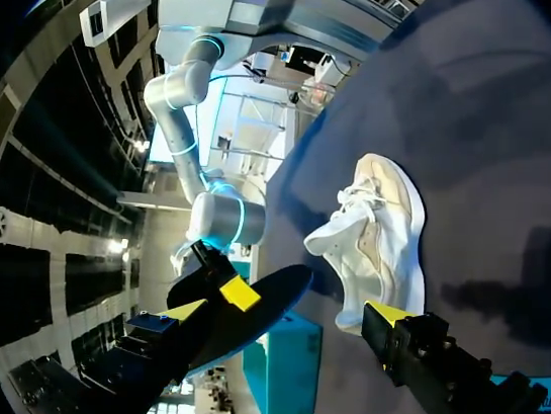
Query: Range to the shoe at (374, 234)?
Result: ~0.239 m.
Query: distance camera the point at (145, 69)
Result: ~4.601 m.
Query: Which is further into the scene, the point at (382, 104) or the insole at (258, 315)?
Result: The point at (382, 104).
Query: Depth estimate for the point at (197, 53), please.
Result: ~0.512 m.
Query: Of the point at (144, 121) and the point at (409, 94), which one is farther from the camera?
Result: The point at (144, 121).
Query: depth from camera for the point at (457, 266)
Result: ~0.186 m.
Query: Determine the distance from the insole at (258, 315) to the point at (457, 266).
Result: ~0.243 m.
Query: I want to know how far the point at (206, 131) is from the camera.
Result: ~2.012 m.
